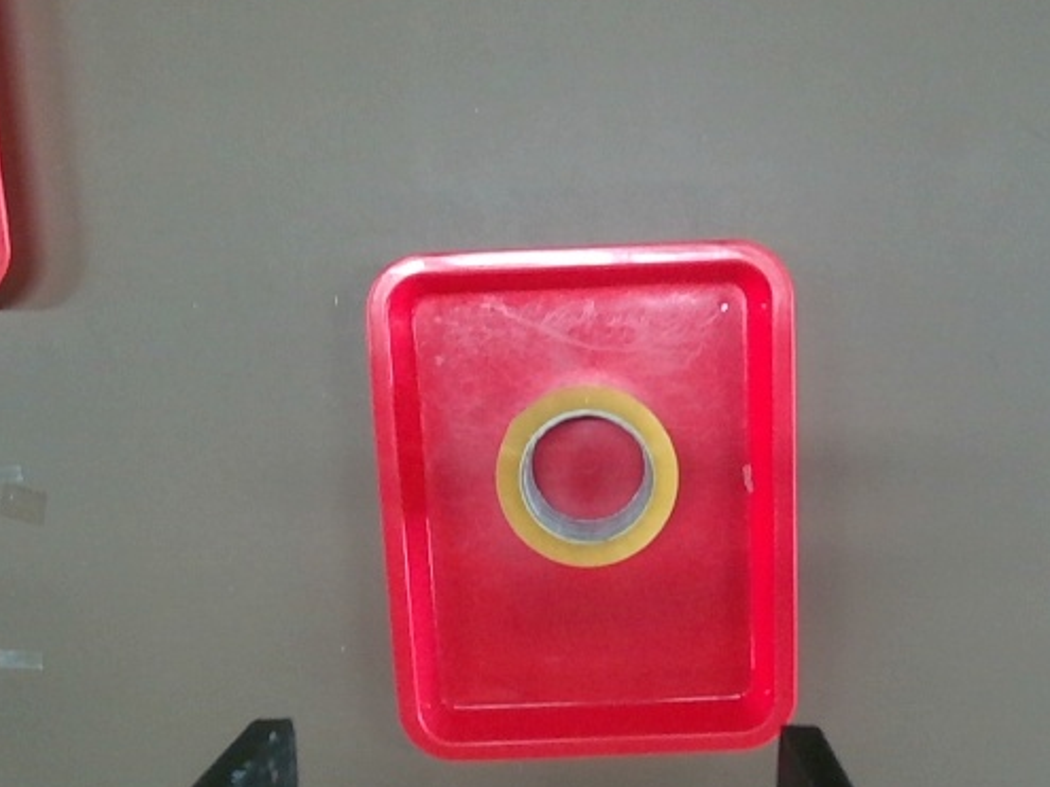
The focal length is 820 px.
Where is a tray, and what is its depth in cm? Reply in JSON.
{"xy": [446, 635], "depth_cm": 56.9}
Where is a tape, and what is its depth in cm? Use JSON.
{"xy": [520, 491], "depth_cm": 51.4}
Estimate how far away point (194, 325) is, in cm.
54.0
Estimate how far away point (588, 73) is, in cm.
51.8
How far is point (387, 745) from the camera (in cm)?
58.0
